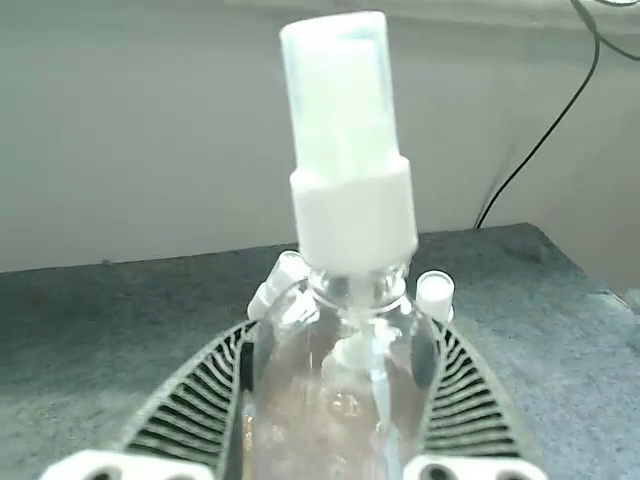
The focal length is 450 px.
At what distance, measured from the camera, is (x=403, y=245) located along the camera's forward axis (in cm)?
8.1

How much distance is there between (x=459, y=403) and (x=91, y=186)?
39.6 cm

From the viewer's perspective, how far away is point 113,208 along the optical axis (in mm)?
413

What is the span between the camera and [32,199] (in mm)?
387

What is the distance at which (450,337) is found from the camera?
0.355 feet

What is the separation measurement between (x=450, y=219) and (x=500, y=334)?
0.586 ft

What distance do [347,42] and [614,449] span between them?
361mm

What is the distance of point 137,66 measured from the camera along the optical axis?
1.168 feet

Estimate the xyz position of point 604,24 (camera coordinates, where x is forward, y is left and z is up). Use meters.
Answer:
(0.435, -0.264, 0.209)

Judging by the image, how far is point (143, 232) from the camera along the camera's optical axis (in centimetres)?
43.5

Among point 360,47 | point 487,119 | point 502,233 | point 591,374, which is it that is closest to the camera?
point 360,47

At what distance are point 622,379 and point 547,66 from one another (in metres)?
0.305

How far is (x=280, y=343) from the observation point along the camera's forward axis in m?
0.101

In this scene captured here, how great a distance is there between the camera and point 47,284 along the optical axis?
404 mm

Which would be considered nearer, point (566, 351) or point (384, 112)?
point (384, 112)

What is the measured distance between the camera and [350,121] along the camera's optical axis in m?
0.074

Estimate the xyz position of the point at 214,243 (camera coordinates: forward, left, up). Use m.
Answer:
(0.464, 0.121, -0.003)

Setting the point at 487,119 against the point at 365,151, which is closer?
the point at 365,151

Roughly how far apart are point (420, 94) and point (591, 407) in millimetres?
306

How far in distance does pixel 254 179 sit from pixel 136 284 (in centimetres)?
14.6

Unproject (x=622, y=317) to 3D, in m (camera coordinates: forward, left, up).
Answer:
(0.437, -0.281, -0.075)

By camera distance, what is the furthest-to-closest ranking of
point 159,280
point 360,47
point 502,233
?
point 502,233 → point 159,280 → point 360,47

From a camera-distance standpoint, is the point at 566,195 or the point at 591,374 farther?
the point at 566,195
